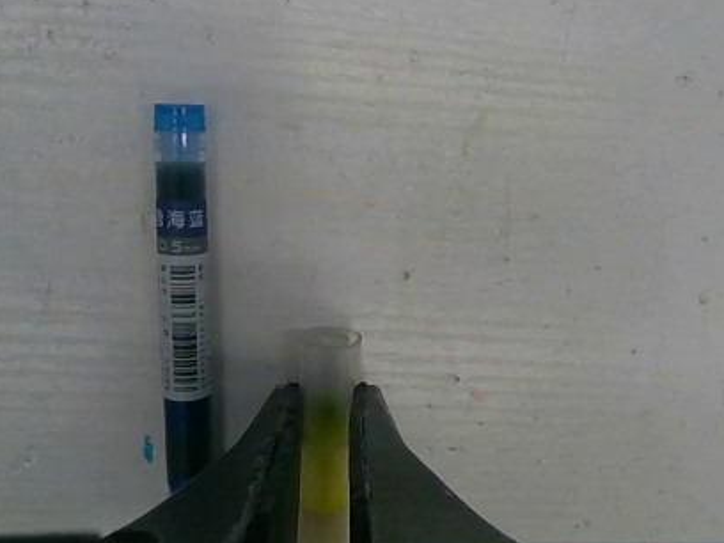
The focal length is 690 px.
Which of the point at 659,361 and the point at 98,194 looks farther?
the point at 659,361

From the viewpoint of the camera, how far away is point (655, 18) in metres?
0.147

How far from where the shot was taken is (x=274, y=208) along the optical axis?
0.462 feet

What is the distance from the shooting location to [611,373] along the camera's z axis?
0.543 feet

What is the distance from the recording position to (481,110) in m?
0.144

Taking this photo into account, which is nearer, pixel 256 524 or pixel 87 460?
pixel 256 524

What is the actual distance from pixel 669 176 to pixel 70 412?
14.1 centimetres

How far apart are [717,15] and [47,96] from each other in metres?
0.139

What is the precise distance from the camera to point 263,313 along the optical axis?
145mm

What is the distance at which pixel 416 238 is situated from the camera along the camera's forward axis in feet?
0.486

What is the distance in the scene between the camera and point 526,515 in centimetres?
17.1

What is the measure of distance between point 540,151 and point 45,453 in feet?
0.401

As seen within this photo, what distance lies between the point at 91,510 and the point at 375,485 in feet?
0.283

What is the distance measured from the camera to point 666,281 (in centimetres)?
16.3

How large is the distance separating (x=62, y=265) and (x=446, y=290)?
0.079 m

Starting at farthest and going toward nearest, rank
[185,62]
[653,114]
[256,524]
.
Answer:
[653,114]
[185,62]
[256,524]

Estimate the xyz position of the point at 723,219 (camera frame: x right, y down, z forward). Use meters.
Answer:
(0.085, -0.012, 0.162)

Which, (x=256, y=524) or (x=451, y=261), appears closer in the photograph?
(x=256, y=524)

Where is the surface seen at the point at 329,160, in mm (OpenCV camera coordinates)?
(-7, -22, 141)

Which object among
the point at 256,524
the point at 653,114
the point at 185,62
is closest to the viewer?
the point at 256,524

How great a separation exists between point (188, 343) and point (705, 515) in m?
0.144

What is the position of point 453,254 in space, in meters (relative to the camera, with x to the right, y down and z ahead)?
(0.020, -0.004, 0.151)

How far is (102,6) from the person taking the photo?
12.6cm
